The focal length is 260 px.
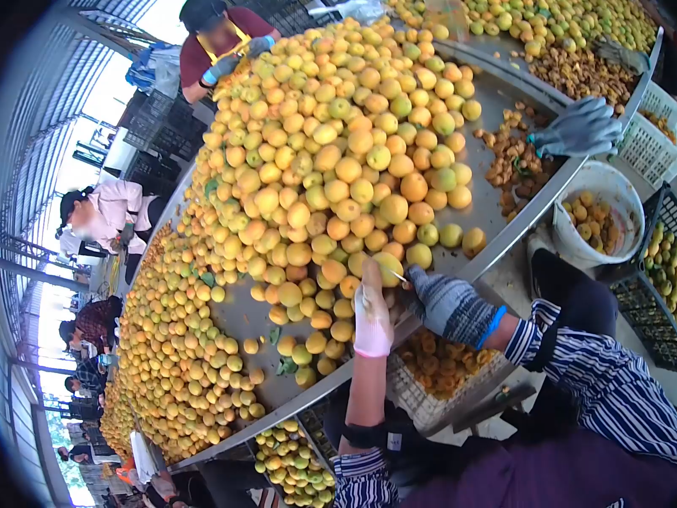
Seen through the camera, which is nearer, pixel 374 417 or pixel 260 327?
pixel 374 417

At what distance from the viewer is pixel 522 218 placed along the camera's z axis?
330 millimetres

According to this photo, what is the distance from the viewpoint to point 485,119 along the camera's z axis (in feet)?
1.609

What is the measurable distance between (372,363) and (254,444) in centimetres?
75.5

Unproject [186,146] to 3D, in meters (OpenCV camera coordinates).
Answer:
(-1.452, -1.014, 2.009)

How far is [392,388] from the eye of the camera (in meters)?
0.581

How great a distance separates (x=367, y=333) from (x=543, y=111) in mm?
578

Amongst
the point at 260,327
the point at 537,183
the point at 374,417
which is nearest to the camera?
the point at 374,417

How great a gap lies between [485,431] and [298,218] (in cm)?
83.2

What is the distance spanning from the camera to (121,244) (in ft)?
3.745

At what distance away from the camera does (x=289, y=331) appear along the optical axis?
57.5 centimetres

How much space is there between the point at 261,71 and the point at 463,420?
113.7 cm

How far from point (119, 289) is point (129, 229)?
2.943m

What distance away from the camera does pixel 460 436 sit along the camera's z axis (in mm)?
607

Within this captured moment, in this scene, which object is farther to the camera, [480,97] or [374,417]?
[480,97]

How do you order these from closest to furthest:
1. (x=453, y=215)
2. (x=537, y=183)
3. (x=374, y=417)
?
(x=374, y=417) < (x=537, y=183) < (x=453, y=215)

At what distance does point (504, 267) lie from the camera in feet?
2.305

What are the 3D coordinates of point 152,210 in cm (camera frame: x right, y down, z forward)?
(-110.4, -26.3, 123.2)

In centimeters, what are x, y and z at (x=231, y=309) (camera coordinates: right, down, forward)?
(-31.5, 16.0, 70.3)

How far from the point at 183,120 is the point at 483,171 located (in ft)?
7.984

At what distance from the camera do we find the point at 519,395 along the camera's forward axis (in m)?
0.561

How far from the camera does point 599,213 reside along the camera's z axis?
454 millimetres

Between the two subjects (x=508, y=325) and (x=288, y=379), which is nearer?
(x=508, y=325)
